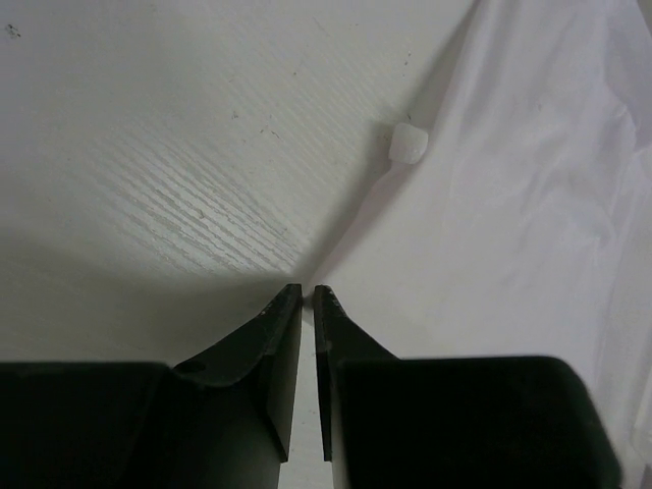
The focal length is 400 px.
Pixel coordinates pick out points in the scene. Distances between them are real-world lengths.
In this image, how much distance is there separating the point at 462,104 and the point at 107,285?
18.8cm

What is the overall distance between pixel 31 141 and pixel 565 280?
366mm

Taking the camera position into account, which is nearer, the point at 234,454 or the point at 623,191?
the point at 234,454

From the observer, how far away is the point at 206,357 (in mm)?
81

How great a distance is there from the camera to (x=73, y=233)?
4.28 inches

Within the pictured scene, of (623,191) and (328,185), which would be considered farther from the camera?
(623,191)

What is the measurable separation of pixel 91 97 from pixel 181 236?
46 millimetres

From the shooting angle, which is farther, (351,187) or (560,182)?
(560,182)

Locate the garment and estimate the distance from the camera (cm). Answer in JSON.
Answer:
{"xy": [509, 203], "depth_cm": 25.4}

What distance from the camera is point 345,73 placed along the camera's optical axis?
0.159 meters

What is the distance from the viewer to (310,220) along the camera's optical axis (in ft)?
0.518

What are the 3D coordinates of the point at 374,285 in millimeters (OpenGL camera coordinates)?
(26, -17, -186)

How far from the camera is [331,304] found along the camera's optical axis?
0.122m

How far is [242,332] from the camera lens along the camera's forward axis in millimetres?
97

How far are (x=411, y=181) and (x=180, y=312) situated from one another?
122mm

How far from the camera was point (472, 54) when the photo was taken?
0.209 m

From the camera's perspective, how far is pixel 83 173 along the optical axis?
108 mm

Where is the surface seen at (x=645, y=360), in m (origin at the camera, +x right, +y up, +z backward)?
(0.453, -0.152, -0.545)
